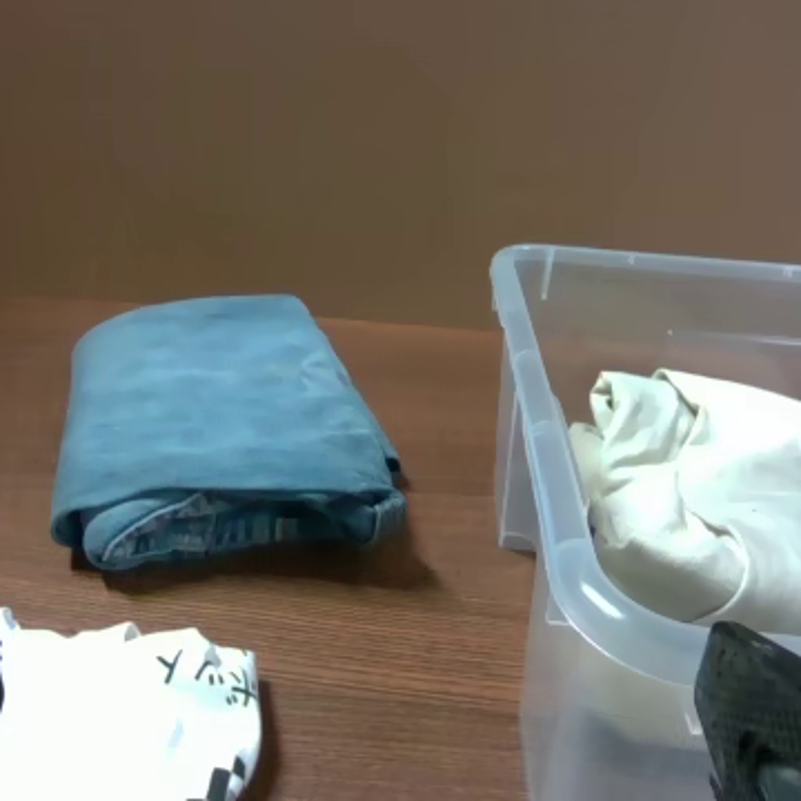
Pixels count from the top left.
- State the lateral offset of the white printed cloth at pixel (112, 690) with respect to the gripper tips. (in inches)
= left 3.3
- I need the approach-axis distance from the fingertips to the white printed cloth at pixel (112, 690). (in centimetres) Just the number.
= 11.0
